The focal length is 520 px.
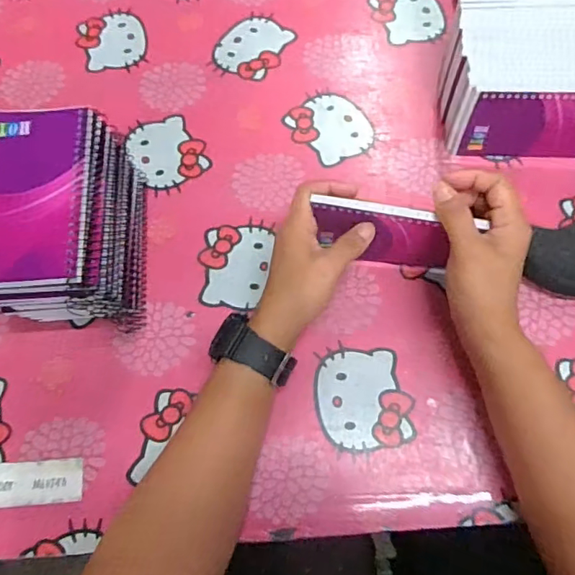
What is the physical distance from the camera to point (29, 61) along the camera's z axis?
1.804ft

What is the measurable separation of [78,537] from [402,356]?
28.3cm

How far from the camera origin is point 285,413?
0.421 meters

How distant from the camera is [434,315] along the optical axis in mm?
443

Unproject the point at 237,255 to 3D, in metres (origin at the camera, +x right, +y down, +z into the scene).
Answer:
(-0.045, -0.029, 0.468)

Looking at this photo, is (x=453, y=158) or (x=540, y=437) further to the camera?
(x=453, y=158)

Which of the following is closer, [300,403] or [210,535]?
[210,535]

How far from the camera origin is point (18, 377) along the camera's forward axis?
1.439 ft

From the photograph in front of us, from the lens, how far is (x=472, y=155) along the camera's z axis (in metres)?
0.486

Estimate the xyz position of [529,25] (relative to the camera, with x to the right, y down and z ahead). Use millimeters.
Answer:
(204, -221, 437)

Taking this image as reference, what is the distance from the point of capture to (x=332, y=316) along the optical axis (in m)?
0.443

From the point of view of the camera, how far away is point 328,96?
520 mm

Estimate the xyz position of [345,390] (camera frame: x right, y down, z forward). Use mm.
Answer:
(46, 83, 425)

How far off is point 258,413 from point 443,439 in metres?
0.147

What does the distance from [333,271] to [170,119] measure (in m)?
0.260

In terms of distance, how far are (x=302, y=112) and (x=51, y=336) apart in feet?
1.026

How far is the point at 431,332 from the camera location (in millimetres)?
439

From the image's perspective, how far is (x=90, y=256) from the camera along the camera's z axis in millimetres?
354

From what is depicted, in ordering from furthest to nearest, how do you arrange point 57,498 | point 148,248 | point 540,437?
point 148,248 > point 57,498 > point 540,437

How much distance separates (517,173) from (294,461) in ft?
1.061

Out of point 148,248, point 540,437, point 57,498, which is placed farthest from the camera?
point 148,248

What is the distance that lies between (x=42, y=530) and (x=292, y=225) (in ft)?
0.964
